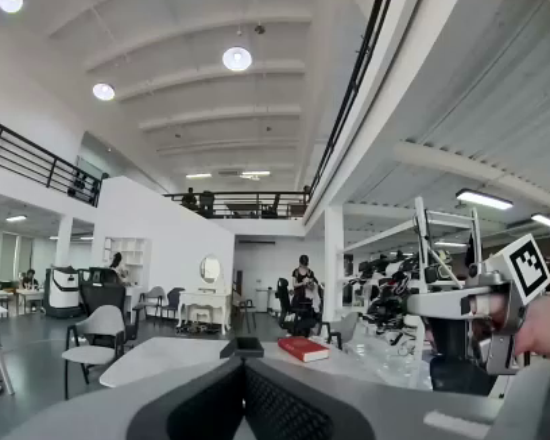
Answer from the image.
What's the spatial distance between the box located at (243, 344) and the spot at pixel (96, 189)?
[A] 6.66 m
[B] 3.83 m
A
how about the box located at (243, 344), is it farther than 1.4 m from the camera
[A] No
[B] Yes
A
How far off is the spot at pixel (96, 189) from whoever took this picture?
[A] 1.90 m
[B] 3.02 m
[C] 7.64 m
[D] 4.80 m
D
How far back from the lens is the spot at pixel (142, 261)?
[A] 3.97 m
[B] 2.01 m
A
